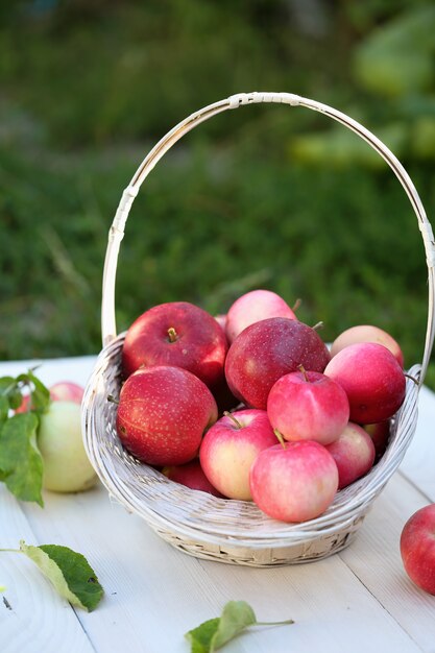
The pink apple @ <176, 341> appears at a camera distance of 95.4cm.
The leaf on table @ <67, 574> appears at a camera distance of 84.3cm.
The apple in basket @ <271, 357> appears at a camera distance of 89.1cm.
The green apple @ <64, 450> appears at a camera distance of 95.7cm.
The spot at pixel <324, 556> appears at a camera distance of 87.8cm.
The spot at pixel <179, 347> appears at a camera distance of 94.7cm.
